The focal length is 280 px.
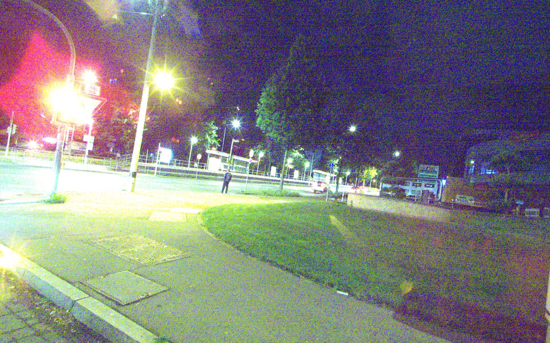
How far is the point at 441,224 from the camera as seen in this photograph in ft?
21.9

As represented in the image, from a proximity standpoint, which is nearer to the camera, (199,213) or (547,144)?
(199,213)

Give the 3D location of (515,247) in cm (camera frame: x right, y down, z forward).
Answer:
(493, 135, 582)

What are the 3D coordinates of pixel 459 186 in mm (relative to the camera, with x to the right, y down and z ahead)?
(36427, 1372, 56063)

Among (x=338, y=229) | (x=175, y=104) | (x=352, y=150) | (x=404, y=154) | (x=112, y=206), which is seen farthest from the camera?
(x=175, y=104)

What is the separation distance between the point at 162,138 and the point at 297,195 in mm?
55099

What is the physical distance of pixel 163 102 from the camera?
229 ft

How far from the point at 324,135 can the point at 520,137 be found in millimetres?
36219

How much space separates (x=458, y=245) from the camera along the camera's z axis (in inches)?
218

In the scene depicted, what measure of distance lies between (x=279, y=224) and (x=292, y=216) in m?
0.73

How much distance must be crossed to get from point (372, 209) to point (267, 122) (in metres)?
18.3

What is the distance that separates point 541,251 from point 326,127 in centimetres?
1889

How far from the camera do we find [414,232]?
6.09 metres

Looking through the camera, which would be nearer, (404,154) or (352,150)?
(352,150)

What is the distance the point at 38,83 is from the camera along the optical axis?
42.1m

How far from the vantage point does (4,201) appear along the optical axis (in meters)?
7.85

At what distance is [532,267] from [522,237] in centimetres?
232

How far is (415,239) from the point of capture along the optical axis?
5.77 metres

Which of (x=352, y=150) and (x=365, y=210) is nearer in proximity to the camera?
(x=365, y=210)

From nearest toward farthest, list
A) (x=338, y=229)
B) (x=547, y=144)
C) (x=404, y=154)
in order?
(x=338, y=229), (x=547, y=144), (x=404, y=154)

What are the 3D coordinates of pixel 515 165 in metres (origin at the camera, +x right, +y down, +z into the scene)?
(9.30, -0.51, 10.98)

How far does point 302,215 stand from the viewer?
24.5 feet

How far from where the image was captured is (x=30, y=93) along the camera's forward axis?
44340 millimetres
